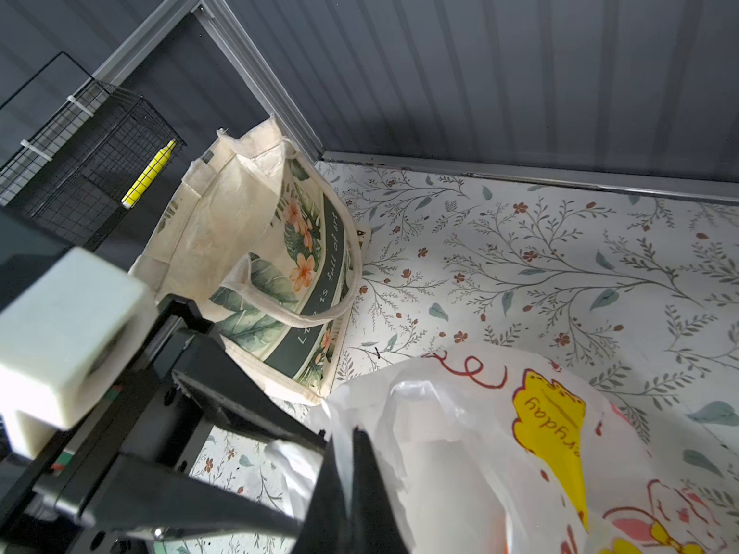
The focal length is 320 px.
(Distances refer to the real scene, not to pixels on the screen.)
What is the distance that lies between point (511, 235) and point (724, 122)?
0.217 m

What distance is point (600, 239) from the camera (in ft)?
1.301

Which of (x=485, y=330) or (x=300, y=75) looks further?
(x=300, y=75)

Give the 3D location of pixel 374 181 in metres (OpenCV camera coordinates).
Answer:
(0.007, -0.180, 0.643)

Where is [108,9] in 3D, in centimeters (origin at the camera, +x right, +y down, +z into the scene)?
(-41.3, -39.7, 47.6)

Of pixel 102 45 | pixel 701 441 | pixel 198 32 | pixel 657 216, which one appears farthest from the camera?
pixel 198 32

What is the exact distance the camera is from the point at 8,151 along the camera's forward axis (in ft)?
1.438

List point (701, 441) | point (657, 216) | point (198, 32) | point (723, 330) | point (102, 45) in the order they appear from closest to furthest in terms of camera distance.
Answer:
point (701, 441), point (723, 330), point (657, 216), point (102, 45), point (198, 32)

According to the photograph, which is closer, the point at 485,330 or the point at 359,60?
the point at 485,330

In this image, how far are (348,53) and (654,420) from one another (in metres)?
0.581

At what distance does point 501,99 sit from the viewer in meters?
0.444

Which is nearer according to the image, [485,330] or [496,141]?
[485,330]

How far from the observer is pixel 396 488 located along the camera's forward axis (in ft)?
0.343

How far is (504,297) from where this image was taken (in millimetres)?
415

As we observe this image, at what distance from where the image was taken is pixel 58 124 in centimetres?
45.9

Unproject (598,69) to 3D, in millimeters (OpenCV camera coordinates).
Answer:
(245, -209, 354)

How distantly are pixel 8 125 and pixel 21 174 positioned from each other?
0.215 ft

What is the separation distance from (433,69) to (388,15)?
8.9cm

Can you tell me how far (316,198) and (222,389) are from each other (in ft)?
0.970

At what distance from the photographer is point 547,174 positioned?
473 mm

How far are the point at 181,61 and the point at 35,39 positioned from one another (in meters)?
0.198

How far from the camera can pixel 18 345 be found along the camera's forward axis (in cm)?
6.5

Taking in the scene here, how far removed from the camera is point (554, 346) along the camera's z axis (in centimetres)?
36.7
